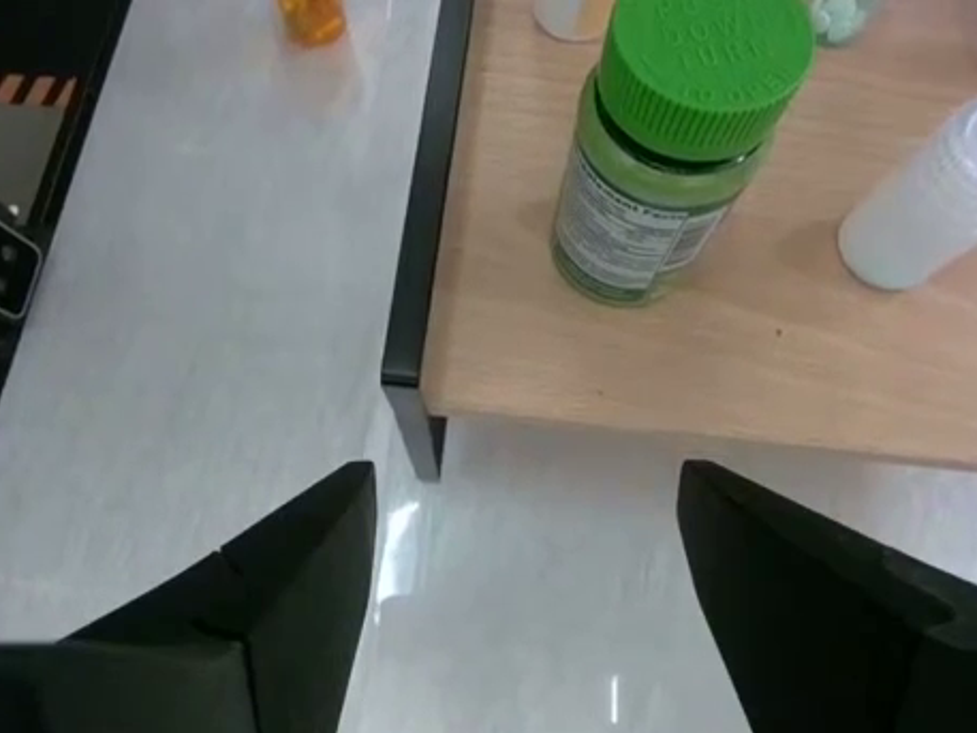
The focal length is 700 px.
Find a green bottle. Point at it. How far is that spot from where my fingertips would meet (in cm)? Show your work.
Where the fingertips would meet: at (546, 498), depth ≈ 10.9 cm
Green bottle: at (700, 75), depth ≈ 14.1 cm
Ahead = object depth - fingertip depth = 14.1 - 10.9 = 3.2 cm
Right of the fingertips ≈ 3.4 cm
Down from the fingertips ≈ -8.0 cm
Total distance = √(ahead² + right² + down²) = √(3.2² + 3.4² + (-8.0)²) = 9.3 cm
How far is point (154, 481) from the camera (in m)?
0.361
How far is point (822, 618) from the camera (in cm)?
7.0
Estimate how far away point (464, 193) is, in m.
0.240
